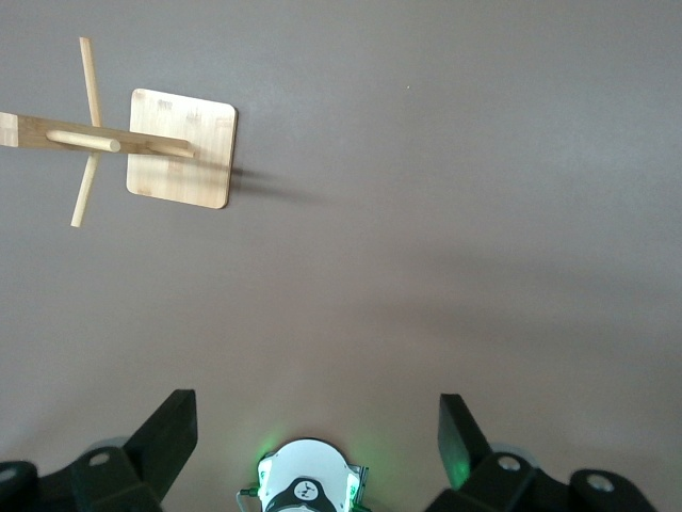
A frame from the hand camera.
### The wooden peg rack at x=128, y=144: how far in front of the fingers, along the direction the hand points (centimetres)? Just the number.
31.3

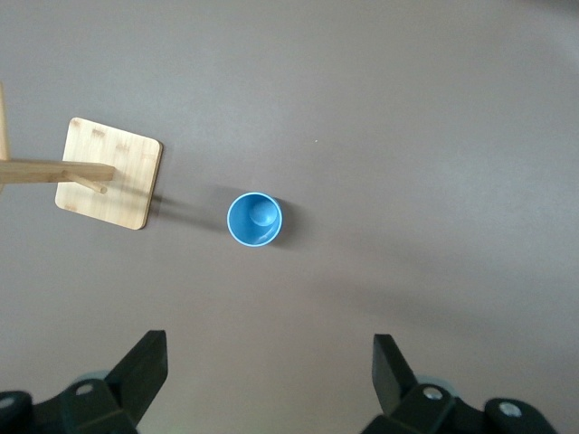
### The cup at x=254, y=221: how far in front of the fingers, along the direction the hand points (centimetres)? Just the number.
44.5

